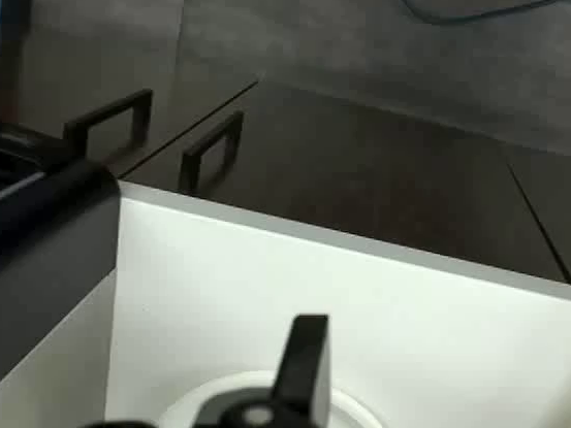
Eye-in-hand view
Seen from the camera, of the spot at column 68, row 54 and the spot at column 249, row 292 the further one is the spot at column 68, row 54.
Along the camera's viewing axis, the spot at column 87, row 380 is 25in out.
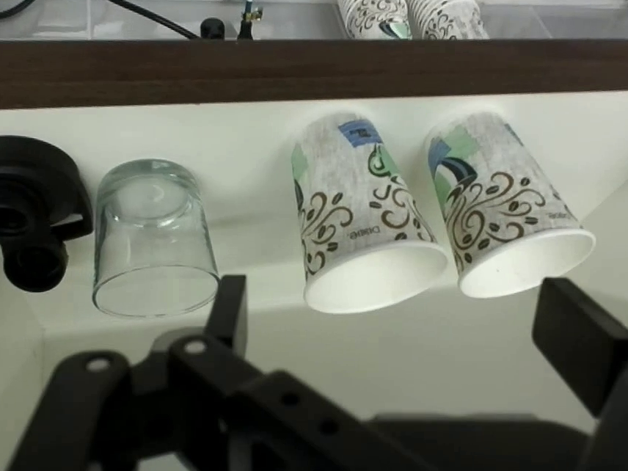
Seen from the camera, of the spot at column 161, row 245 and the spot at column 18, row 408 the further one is the spot at column 18, row 408.
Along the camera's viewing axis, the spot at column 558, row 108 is 16in out.
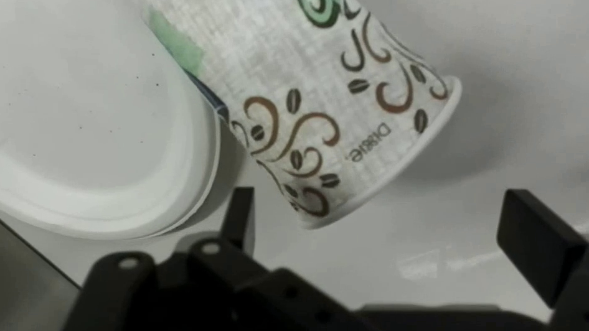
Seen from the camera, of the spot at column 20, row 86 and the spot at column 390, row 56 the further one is the spot at column 20, row 86.
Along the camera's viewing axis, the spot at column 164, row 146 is 11in out.
